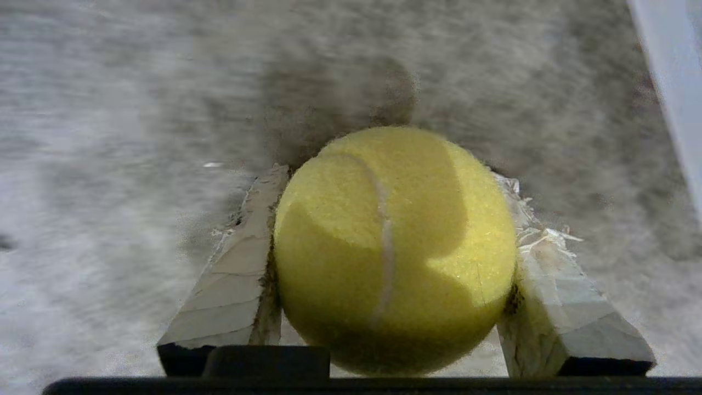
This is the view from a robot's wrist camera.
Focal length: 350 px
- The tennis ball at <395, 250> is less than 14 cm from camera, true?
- yep
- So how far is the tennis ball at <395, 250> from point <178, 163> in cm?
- 10.8 cm
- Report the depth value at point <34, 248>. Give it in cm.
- 17.6 cm
